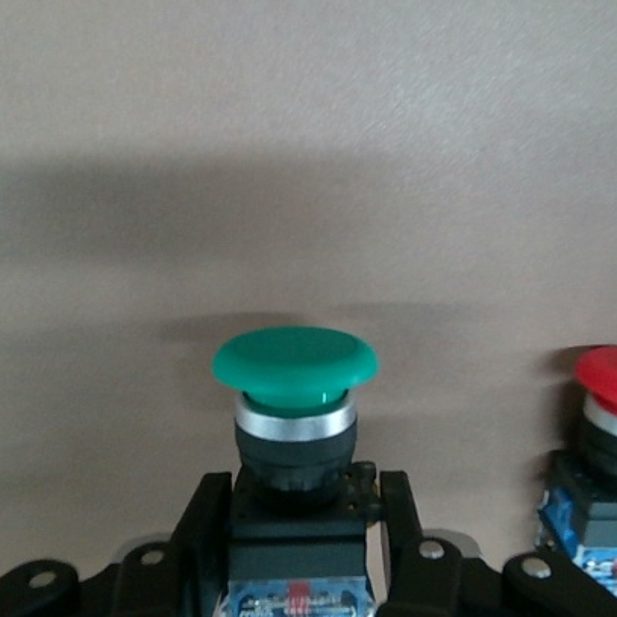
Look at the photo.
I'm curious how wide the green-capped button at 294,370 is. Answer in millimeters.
36
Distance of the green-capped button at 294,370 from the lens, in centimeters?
12.8
